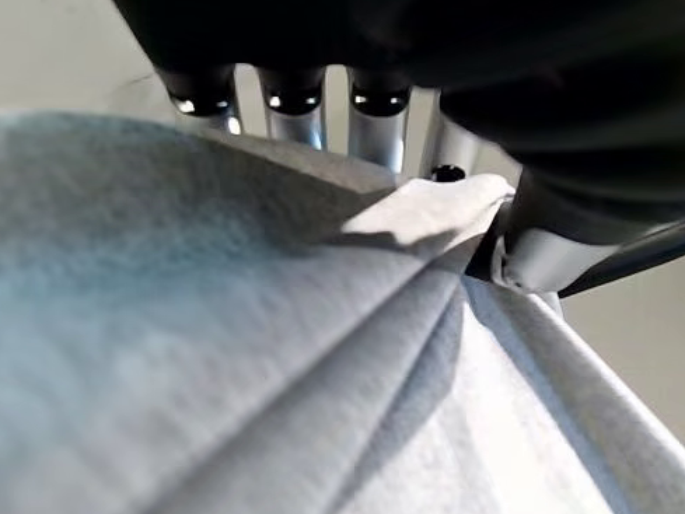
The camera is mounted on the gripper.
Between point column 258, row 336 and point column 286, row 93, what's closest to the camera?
point column 258, row 336
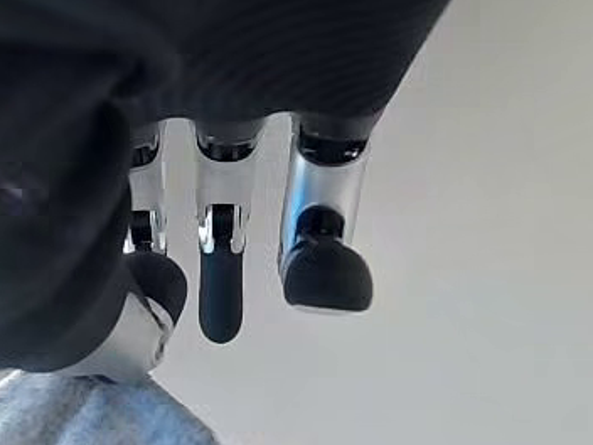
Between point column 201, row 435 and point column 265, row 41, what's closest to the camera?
point column 265, row 41
